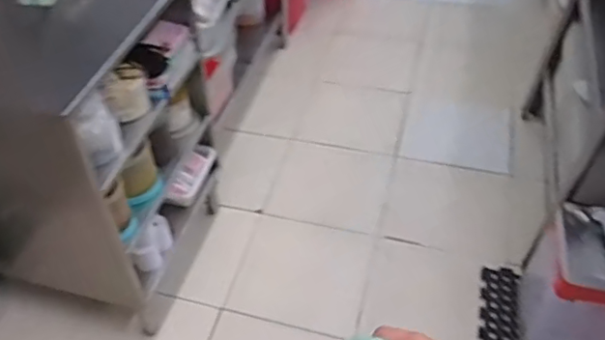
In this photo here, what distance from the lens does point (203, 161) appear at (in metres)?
1.700

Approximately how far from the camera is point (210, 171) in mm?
1706

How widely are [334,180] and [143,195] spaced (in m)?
0.725

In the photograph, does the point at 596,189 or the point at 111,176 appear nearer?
the point at 111,176

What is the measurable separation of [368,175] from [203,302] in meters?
0.680

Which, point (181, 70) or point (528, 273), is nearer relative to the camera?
point (181, 70)

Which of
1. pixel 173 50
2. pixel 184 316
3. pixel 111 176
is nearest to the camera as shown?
pixel 111 176

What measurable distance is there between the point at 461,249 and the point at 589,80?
0.578 metres

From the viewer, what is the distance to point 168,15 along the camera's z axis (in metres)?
1.392

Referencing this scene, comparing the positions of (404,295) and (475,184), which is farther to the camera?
(475,184)

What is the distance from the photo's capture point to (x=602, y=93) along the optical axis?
58.29 inches

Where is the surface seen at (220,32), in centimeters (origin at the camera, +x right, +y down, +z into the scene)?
(-27.0, -44.3, 181.3)

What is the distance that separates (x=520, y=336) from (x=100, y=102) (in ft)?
4.262

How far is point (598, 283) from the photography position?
133.1cm

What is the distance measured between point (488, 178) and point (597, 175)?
44.1 centimetres

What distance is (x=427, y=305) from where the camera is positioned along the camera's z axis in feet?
5.324

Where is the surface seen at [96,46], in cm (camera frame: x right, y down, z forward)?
(-64.3, -38.1, 169.4)

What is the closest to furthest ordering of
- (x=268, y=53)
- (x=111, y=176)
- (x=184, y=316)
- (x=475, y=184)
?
(x=111, y=176)
(x=184, y=316)
(x=475, y=184)
(x=268, y=53)

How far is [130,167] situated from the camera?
1.304 metres

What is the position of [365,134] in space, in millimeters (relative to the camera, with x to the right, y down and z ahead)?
(270, -151, 2502)

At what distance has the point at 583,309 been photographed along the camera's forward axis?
1457mm

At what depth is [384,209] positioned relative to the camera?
183.4 centimetres

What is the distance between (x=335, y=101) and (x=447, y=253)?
1010mm
